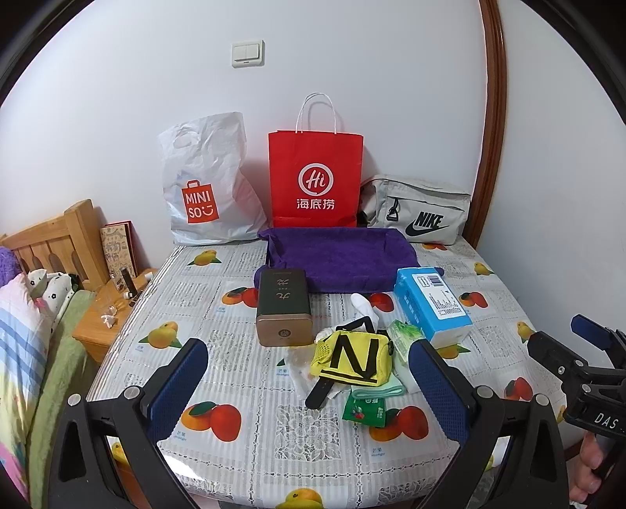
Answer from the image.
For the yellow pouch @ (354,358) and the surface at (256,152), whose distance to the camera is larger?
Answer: The more distant is the surface at (256,152).
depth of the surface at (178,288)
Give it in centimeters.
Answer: 45.6 cm from the camera.
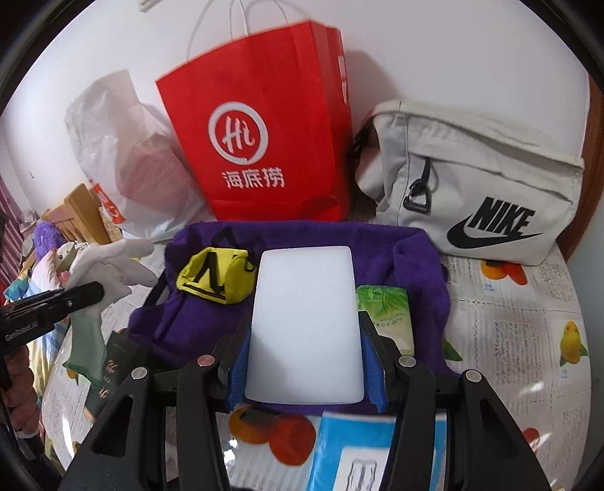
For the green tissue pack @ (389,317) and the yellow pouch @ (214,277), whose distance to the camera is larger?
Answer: The more distant is the yellow pouch.
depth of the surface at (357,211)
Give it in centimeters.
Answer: 34.9 cm from the camera.
